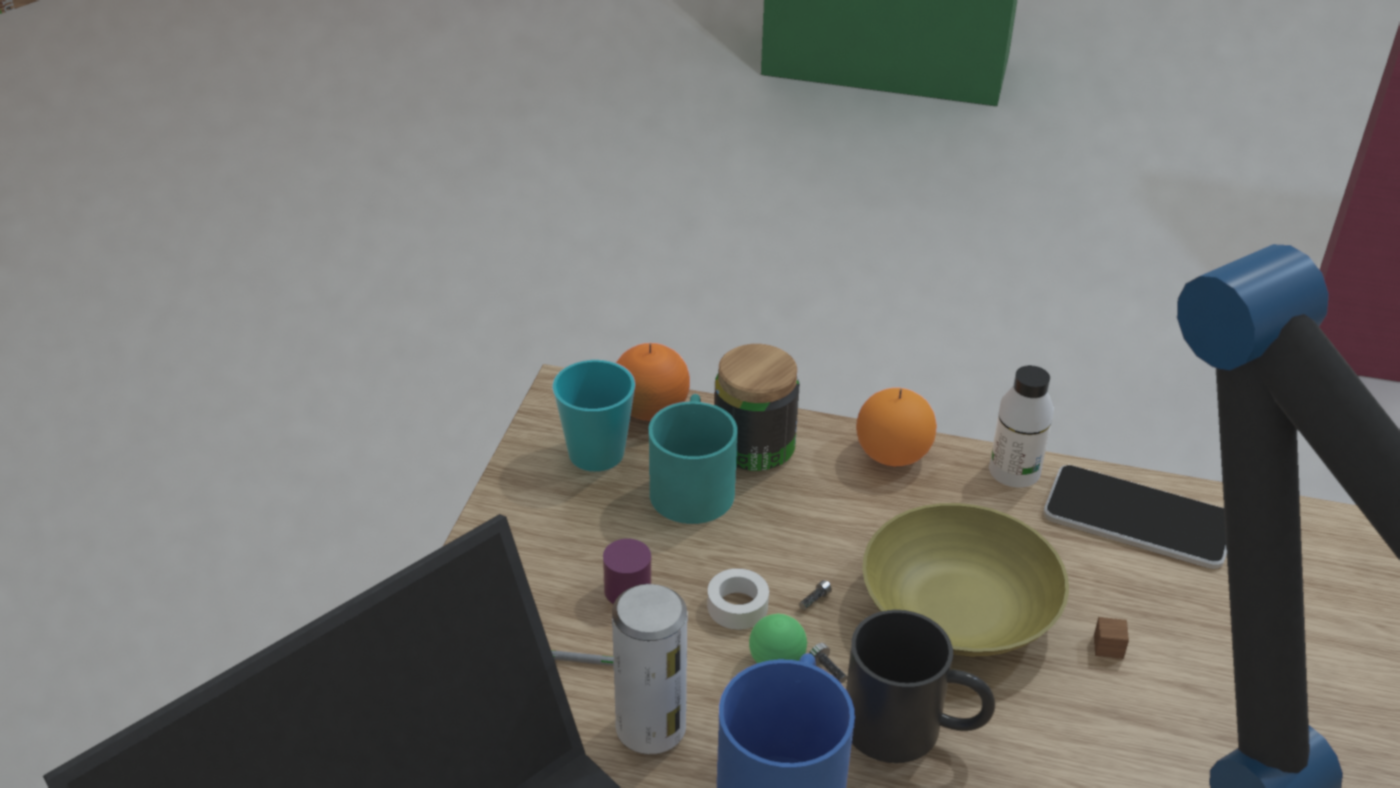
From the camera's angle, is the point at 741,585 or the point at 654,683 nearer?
the point at 654,683

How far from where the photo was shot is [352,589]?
239.1 cm

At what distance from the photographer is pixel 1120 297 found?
302.3 centimetres

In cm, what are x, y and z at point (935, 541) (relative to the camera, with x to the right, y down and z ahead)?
(19.9, 12.5, 130.1)

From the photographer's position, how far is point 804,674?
1.08 m

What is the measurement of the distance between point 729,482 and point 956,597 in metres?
0.22

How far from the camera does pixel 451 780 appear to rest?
41.71 inches

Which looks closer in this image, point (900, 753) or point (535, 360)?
point (900, 753)

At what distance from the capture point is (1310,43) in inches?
153.23

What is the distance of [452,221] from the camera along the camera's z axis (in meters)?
3.20

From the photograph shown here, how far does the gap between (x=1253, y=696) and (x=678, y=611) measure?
38.5 cm

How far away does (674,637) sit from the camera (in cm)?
106.8

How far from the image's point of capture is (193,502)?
2538 millimetres

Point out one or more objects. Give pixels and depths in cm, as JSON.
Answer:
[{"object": "mug", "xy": [905, 708], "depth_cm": 110.2}]

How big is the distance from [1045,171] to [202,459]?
1.89m

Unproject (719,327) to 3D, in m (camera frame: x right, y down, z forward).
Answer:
(0.037, -0.127, 2.930)

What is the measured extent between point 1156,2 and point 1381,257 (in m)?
1.60

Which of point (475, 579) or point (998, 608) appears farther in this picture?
point (998, 608)
